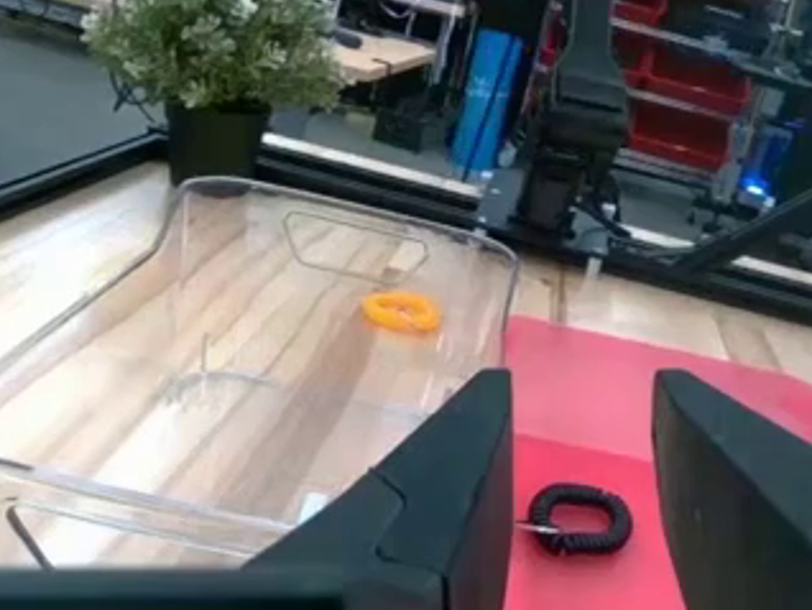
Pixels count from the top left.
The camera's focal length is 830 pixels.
If the camera wanted to lean toward the black spring keychain at (565, 493), which way would it lean, right or left? right
If someone looks at a mirrored copy of this photo, which side, left or right, should they search for the black spring keychain at (565, 493)? left
Sweeping your gaze up the frame from its lower edge, which would you notice first, the orange keychain at (407, 312) or the black spring keychain at (565, 493)? the black spring keychain
